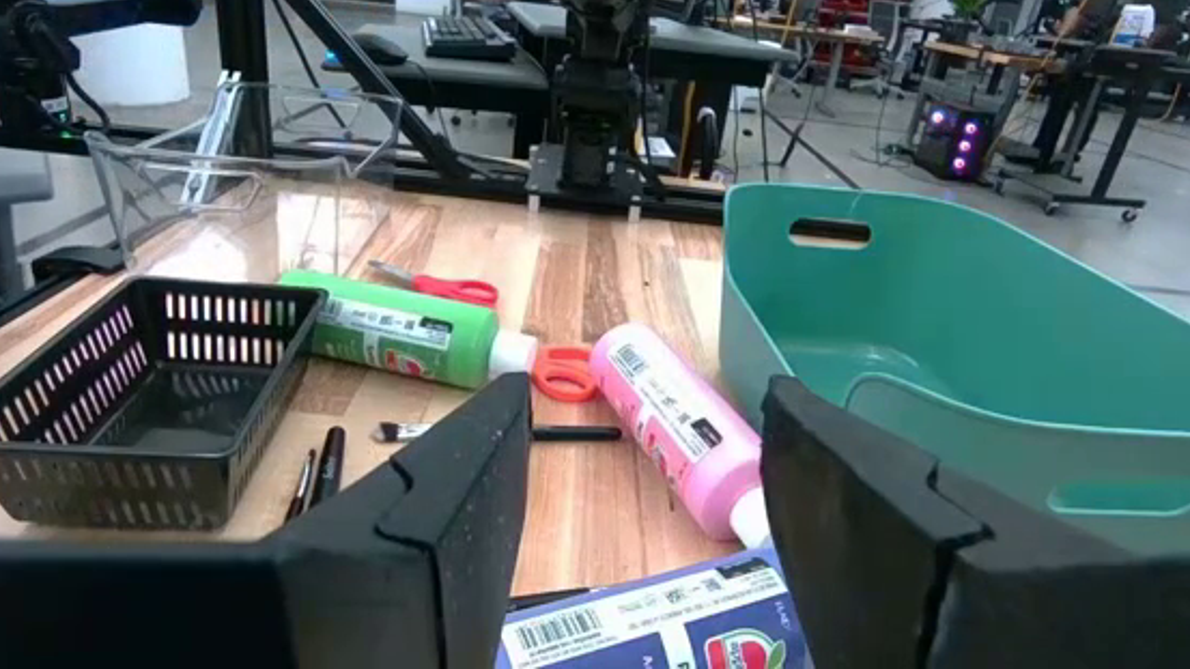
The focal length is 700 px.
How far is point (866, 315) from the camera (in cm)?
50.8
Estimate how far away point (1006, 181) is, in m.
4.399
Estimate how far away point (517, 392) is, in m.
0.095
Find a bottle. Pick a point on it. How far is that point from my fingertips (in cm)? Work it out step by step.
Where the fingertips would meet: at (642, 401), depth: about 10.9 cm
Bottle: at (687, 429), depth: about 33.7 cm
Ahead = object depth - fingertip depth = 33.7 - 10.9 = 22.8 cm
Right of the fingertips: about 4.4 cm
Down from the fingertips: about 5.2 cm
Total distance = sqrt(ahead^2 + right^2 + down^2) = sqrt(22.8^2 + 4.4^2 + 5.2^2) = 23.8 cm
